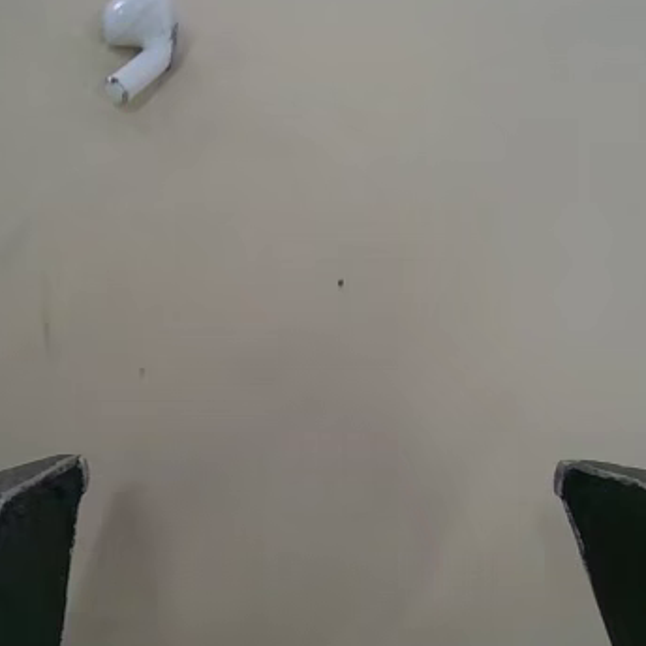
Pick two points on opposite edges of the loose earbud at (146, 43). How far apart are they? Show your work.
Physical size: about 1.5 cm
Edges: (111, 47), (176, 41)
Size in the image = sqrt((176 - 111)^2 + (47 - 41)^2) = 65 px
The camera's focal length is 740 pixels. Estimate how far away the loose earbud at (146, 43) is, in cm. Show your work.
Distance = focal length * physical size / size in the image = 740 * 1.5 / 65 = 17.1 cm
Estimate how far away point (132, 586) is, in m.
0.112
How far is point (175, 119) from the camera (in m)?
0.163
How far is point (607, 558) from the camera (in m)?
0.091
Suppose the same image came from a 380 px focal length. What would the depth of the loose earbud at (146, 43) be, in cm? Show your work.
Distance = focal length * physical size / size in the image = 380 * 1.5 / 65 = 8.8 cm
